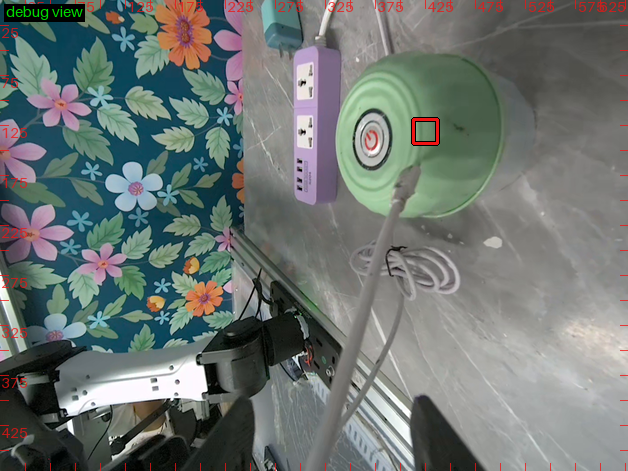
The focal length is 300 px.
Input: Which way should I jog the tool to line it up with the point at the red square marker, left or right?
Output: right
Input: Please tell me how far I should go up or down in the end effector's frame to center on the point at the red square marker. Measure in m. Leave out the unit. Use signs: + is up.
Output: 0.067
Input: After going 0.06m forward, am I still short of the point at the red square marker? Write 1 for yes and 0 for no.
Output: 1
